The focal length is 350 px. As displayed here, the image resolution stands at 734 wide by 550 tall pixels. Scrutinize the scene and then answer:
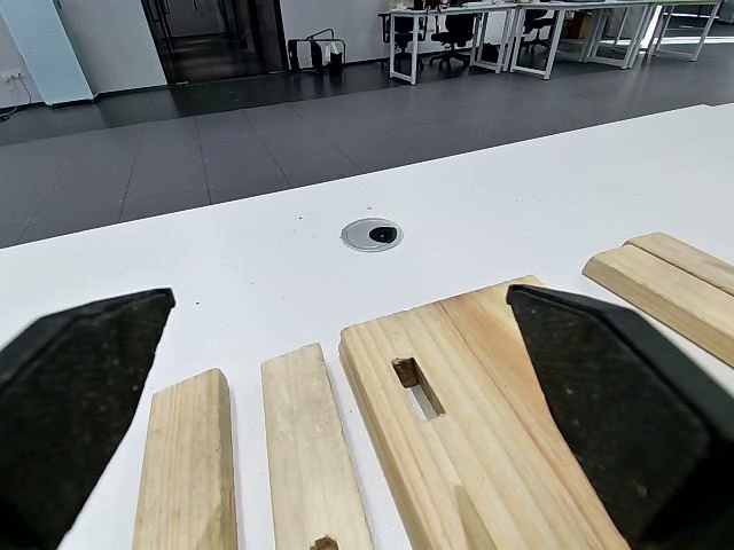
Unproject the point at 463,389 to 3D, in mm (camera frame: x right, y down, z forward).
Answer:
(52, 51, 177)

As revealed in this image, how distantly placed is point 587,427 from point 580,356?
14 millimetres

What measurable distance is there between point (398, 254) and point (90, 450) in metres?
0.272

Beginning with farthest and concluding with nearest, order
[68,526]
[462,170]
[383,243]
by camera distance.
1. [462,170]
2. [383,243]
3. [68,526]

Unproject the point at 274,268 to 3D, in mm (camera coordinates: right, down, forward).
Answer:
(-78, -18, 309)

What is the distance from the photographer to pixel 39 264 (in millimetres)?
330

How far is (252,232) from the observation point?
35.9 centimetres

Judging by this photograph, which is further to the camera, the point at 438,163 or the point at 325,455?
the point at 438,163

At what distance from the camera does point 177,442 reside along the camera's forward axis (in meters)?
0.173

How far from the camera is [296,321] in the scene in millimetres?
256

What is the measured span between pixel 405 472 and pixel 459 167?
1.353 ft

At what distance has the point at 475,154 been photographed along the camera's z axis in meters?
0.499

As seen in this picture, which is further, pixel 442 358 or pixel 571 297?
pixel 442 358

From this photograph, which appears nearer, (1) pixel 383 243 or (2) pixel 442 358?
(2) pixel 442 358

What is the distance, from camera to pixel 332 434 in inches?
6.64

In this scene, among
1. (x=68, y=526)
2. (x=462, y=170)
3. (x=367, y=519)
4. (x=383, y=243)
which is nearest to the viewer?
(x=68, y=526)

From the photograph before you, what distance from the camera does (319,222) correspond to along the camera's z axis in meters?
0.368

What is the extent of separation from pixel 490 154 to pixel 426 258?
0.278 m

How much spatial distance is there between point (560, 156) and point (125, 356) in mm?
552

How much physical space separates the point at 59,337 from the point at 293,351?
17.6 centimetres

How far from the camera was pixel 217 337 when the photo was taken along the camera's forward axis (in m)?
0.247

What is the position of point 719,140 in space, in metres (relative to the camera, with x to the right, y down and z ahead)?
(0.525, -0.217, 0.501)

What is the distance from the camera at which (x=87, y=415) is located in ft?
0.215
